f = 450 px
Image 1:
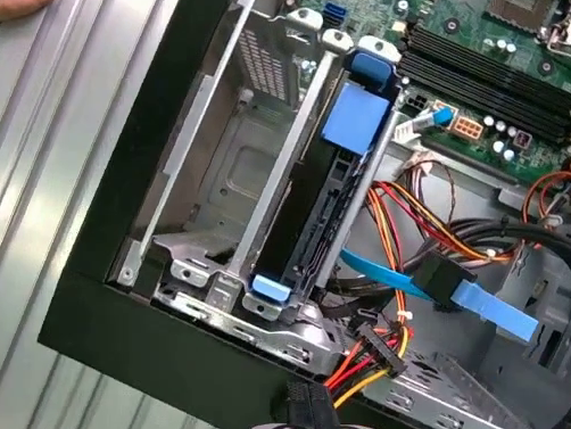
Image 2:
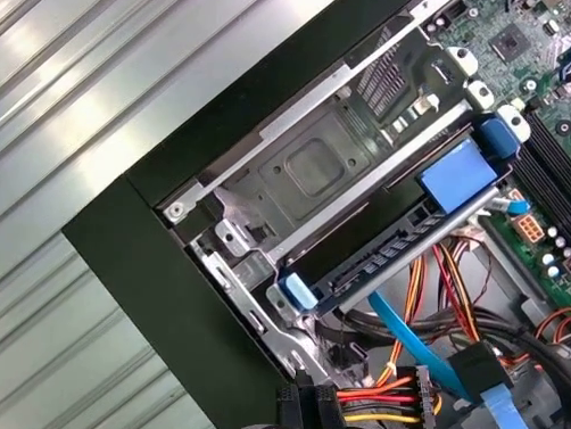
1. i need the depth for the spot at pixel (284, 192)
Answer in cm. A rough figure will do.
Roughly 35 cm
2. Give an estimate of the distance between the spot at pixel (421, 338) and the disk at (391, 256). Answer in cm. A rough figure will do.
Roughly 11 cm
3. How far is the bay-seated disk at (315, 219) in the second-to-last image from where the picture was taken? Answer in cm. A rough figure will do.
Roughly 20 cm
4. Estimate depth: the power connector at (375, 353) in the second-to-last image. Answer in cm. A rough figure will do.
Roughly 18 cm
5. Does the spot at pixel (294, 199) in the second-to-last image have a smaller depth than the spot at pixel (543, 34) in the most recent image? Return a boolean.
True
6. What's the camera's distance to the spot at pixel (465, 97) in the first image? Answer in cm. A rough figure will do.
Roughly 33 cm
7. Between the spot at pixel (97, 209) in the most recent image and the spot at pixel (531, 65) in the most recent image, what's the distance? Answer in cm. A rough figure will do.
Roughly 31 cm
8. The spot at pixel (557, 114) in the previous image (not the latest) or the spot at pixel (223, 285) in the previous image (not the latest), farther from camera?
The spot at pixel (557, 114) in the previous image (not the latest)
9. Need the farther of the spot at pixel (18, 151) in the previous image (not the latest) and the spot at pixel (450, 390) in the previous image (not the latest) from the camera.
The spot at pixel (18, 151) in the previous image (not the latest)
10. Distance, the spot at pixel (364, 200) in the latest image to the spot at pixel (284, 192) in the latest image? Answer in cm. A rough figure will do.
Roughly 15 cm
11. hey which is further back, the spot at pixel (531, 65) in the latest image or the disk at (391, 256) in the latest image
The spot at pixel (531, 65) in the latest image
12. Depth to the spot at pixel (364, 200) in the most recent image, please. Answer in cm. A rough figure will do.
Roughly 20 cm
